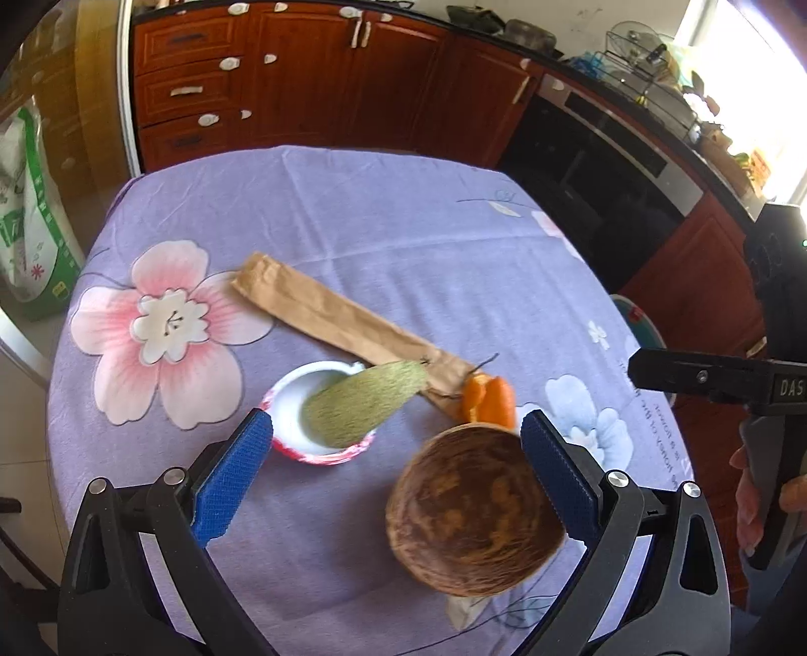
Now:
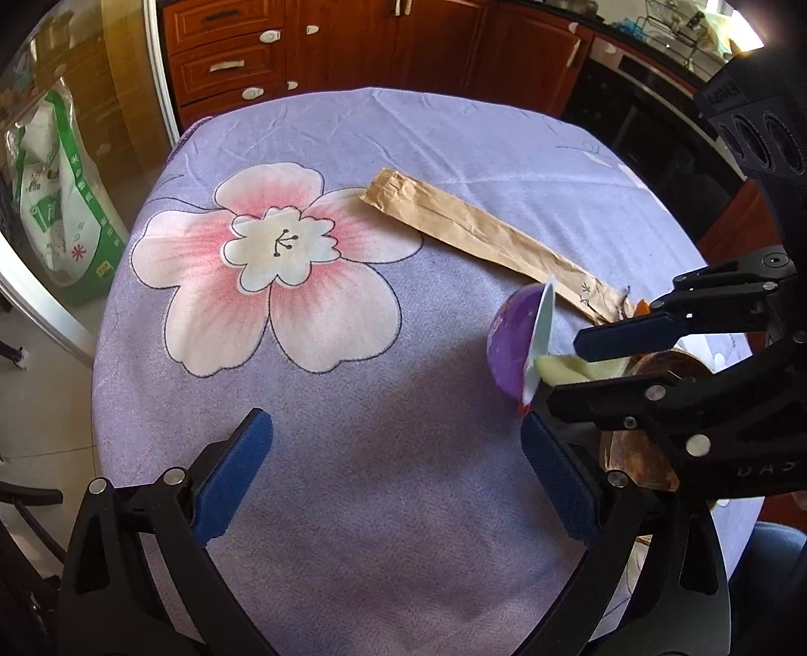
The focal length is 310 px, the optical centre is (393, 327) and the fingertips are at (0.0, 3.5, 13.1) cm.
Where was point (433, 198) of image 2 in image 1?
[289, 281]
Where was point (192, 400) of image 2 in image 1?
[110, 440]
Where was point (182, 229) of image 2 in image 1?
[104, 304]
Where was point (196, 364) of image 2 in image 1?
[113, 415]
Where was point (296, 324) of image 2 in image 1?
[174, 392]
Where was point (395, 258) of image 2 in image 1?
[249, 340]
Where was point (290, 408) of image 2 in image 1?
[165, 453]
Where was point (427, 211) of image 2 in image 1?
[282, 294]
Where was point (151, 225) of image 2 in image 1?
[83, 299]
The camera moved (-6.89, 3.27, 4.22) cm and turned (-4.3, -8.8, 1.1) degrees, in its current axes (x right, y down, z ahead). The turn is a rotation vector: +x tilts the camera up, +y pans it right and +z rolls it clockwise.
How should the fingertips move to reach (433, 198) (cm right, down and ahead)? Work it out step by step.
Match in image 1: (289, 281)
Lens distortion: too large to triangulate
Depth by eye: about 18.1 cm
Right of the camera: about 2.5 cm
Down from the camera: about -8.1 cm
From the fingertips = (right, down, depth) - fingertips = (2.5, -8.1, 18.1) - (0.0, 3.5, 13.1) = (2.5, -11.6, 5.0) cm
Between the fingers? no
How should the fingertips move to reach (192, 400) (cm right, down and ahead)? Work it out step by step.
Match in image 1: (110, 440)
Lens distortion: too large to triangulate
Depth by eye: about 11.4 cm
Right of the camera: about -9.0 cm
Down from the camera: about 3.3 cm
From the fingertips = (right, down, depth) - fingertips = (-9.0, 3.3, 11.4) - (0.0, 3.5, 13.1) = (-9.0, -0.2, -1.7) cm
Between the fingers? no
